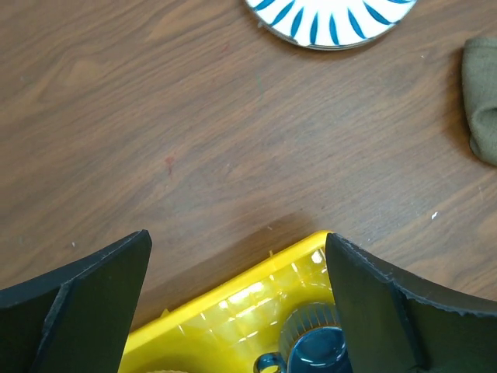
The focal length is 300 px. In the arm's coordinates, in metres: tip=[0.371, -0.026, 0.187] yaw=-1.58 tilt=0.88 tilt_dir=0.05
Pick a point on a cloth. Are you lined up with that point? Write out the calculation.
Cloth: pixel (480, 50)
Where the gripper would land, going straight down: (253, 218)
Offset right in the image ≈ 0.235 m
Offset up in the image ≈ 0.175 m
Image right, in the arm's axes = (cos(yaw), sin(yaw)) = (cos(-1.58), sin(-1.58)) = (-0.009, -1.000)
Image up, in the arm's axes = (-sin(yaw), cos(yaw)) = (1.000, -0.009)
Move = offset right · image right + offset up · image up = 0.235 · (-0.009, -1.000) + 0.175 · (1.000, -0.009) = (0.173, -0.237) m
New position = tip + move = (0.371, -0.026) + (0.173, -0.237) = (0.544, -0.263) m
Length of the move = √(0.173² + (-0.237)²) = 0.293 m
Lined up (within 0.02 m)? 0.293 ≥ 0.02, so no
